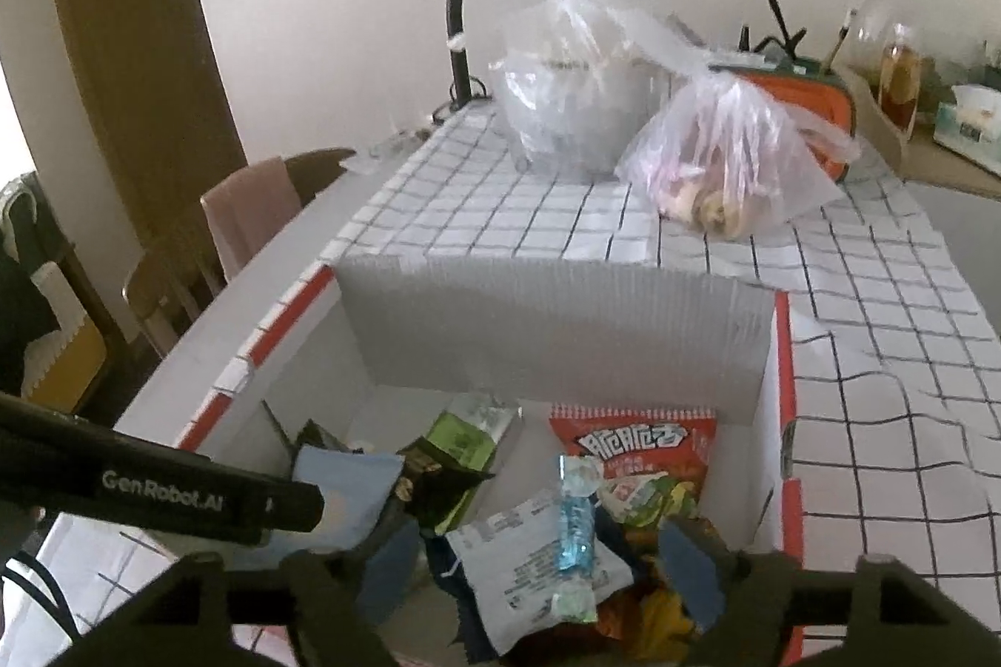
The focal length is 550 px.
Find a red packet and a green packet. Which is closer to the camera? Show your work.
Red packet: at (633, 441), depth ≈ 30.3 cm
Green packet: at (472, 424), depth ≈ 33.7 cm
Compare the depths: 30.3 < 33.7
Closer to the camera: red packet
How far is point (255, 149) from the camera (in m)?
1.073
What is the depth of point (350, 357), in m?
0.368
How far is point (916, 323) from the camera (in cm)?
39.5
